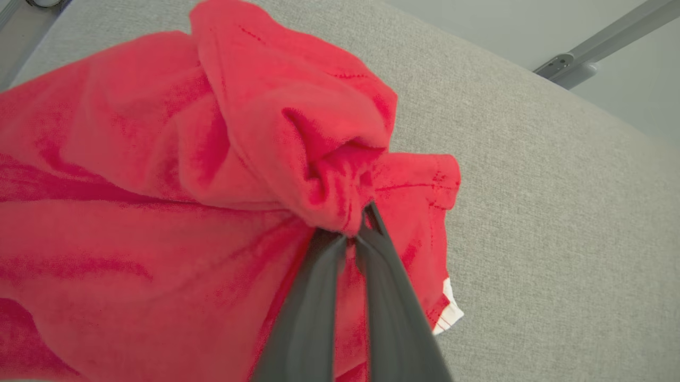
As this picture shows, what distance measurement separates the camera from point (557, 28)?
46.0 cm

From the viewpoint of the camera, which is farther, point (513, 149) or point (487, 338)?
point (513, 149)

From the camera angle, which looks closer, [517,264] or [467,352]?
[467,352]

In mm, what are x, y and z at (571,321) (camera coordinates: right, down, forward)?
(177, 107, 190)

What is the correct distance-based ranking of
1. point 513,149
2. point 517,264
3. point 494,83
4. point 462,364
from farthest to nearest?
point 494,83, point 513,149, point 517,264, point 462,364

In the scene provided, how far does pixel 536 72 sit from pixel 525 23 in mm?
137

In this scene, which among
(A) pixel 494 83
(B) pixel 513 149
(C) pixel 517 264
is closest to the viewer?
(C) pixel 517 264

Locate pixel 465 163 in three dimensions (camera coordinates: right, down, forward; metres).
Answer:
(0.096, -0.015, 0.198)

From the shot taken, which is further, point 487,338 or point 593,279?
point 593,279

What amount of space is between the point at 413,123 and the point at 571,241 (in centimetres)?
16.4

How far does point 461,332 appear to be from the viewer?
0.17 metres

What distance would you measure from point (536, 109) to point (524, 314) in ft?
0.60

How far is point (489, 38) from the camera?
515mm

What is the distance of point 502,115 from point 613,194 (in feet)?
0.45

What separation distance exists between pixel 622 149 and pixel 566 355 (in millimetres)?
228

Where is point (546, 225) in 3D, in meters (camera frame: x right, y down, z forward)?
(0.165, 0.035, 0.203)

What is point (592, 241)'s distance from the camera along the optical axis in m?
0.21

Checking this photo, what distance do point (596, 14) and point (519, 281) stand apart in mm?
525

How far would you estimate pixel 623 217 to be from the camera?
23.2 centimetres

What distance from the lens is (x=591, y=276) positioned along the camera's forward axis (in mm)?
204

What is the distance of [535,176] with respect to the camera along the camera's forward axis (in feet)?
0.70

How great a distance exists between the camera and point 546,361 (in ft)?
0.58

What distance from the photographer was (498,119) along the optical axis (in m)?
0.22
